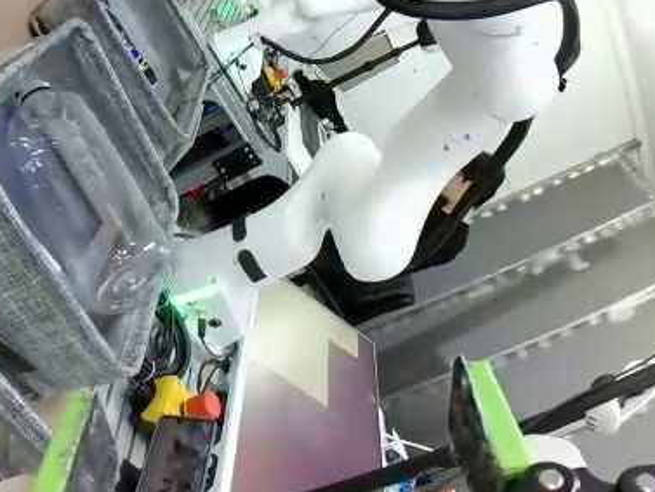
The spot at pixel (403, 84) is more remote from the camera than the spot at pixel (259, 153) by 1.24 metres.
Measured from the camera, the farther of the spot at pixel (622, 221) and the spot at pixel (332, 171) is the spot at pixel (622, 221).
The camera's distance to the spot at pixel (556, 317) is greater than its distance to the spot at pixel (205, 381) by 2.29 metres.
